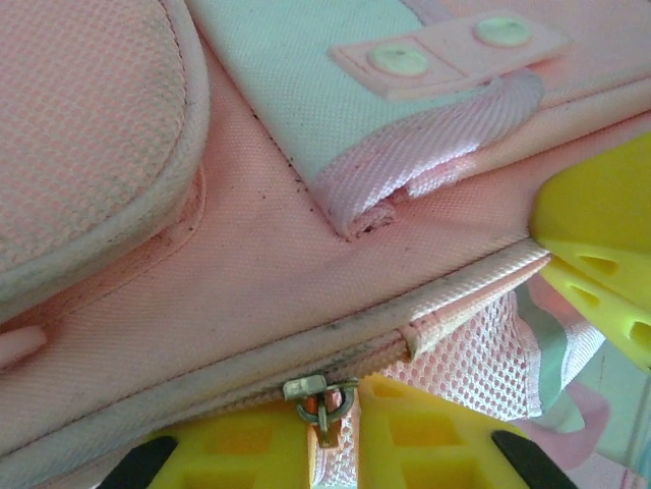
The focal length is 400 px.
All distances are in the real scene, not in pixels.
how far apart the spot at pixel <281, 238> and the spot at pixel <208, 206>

1.7 cm.

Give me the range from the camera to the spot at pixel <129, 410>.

6.3 cm.

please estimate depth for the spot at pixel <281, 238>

7.6 cm.

